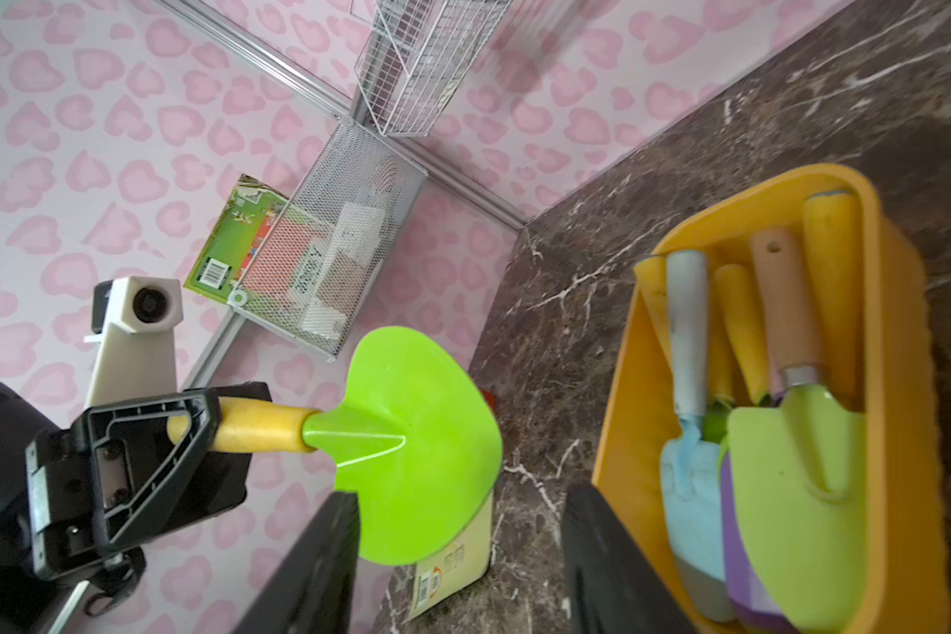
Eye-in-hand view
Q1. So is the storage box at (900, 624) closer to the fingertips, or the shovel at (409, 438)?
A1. My pick is the shovel.

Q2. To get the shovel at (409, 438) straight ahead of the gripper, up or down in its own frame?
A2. Shift down.

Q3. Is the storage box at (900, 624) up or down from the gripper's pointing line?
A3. You'd move down.

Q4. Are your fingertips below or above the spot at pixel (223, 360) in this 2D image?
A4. In the 2D image, the fingertips are below the spot at pixel (223, 360).

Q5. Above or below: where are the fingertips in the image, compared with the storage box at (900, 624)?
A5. In the image, the fingertips are above the storage box at (900, 624).

